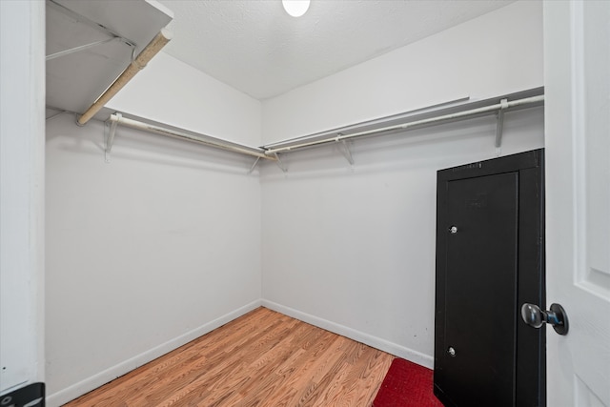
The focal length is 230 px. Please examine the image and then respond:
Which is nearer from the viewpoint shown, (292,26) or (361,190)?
(292,26)

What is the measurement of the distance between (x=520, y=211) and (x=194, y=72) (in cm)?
263

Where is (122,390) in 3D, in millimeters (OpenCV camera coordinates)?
(-1238, 1267, 1527)

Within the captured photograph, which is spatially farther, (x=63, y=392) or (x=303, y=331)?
(x=303, y=331)

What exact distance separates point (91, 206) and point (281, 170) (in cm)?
165

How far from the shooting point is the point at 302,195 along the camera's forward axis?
8.00 ft

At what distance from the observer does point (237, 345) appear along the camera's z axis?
2.00m

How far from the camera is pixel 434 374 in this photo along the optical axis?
1.50 meters

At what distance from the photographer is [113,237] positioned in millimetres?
1656

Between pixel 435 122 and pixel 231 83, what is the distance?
1.99 m

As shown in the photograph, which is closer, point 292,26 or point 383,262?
point 292,26

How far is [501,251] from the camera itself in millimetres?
1108

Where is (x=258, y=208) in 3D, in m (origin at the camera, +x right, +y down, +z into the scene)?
(-0.57, 0.06, 2.77)

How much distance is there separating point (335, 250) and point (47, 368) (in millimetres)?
2161

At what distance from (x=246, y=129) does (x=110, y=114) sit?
1.29 m

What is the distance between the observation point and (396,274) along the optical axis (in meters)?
1.87

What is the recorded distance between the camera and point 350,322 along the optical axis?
2.12 m

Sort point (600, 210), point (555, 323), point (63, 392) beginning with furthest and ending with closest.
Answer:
1. point (63, 392)
2. point (555, 323)
3. point (600, 210)

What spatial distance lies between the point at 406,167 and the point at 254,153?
1.46 metres

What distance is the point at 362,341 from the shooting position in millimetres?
2035

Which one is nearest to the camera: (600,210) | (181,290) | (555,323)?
(600,210)

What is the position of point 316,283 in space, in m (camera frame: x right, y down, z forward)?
(0.12, 0.83, 2.34)

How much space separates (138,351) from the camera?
5.75ft
